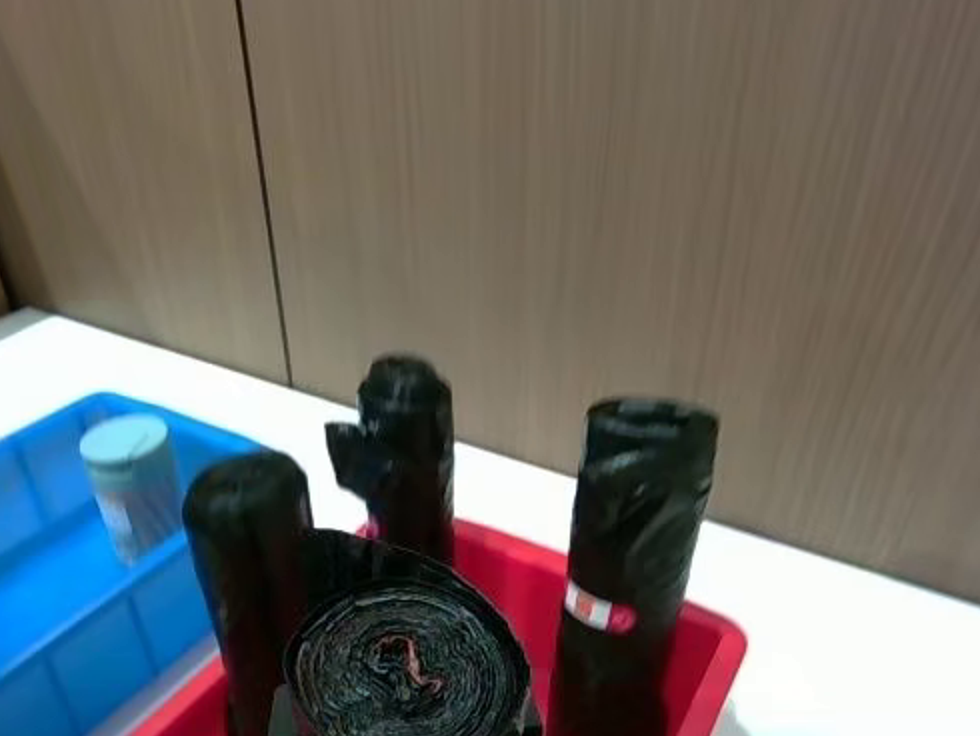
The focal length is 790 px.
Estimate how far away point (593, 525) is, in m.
0.279
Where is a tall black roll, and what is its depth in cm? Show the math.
Pixel: (643, 489)
Edges: (571, 582), (680, 600)
Span in the image = sqrt((680 - 571)**2 + (600 - 582)**2) = 110 px
Actual span ~ 4.0 cm
Distance = focal length * actual span / span in the image = 790 * 4.0 / 110 = 28.7 cm
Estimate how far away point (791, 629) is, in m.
0.409
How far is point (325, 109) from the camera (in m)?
0.509
